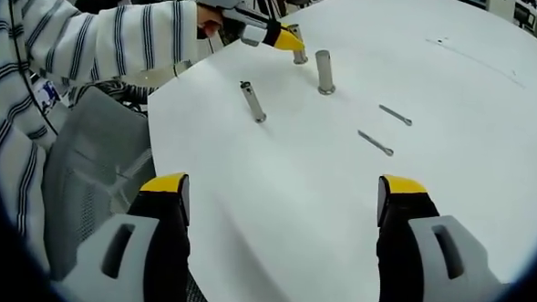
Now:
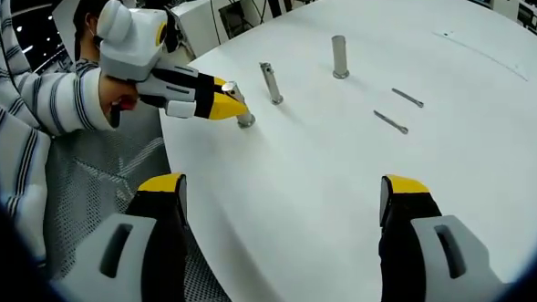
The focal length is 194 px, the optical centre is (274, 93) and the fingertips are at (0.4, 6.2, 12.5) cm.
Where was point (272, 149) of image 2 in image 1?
[255, 168]
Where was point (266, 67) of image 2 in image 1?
[246, 86]
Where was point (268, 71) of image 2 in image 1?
[248, 91]
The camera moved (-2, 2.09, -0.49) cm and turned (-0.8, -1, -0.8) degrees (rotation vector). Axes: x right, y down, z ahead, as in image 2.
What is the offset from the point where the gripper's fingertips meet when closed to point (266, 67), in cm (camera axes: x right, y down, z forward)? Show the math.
Match in image 1: (246, 86)
Lens distortion: small
With the camera's turn undone = (246, 86) rotated by (0.8, 1, 0.8) degrees = (250, 83)
Parallax in x = 250 - 266 = -16 px
Pixels from centre = 250 - 274 = -24 px
Depth = (focal length · move right - pixels from centre · move ahead) / parallax = (194 · (-2) - (-24) · (-0.49)) / (-16) = (-388 - 11.76) / (-16) = -399.76 / (-16) = 25.0 cm
Right of the camera = (x - centre x) · depth / focal length = (266 - 274) · 25.0 / 194 = -1.0 cm
Down from the camera = (y - centre y) · depth / focal length = (67 - 93) · 25.0 / 194 = -3.4 cm
From the fingertips = (right, down, depth) - fingertips = (-1.0, -3.4, 25.0) - (0.4, 6.2, 12.5) = (-1.4, -9.6, 12.5) cm
Is that point where the fingertips would close? no
